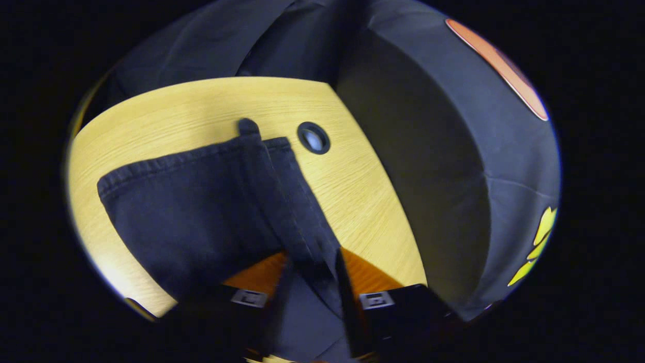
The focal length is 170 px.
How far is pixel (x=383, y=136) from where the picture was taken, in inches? 10.4 inches
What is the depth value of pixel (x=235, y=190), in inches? 4.7 inches
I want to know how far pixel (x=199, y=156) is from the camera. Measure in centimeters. 10.7 centimeters
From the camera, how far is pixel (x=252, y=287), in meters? 0.064 meters
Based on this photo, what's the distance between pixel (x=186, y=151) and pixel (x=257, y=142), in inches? 2.7 inches
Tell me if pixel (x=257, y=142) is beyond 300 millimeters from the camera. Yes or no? No
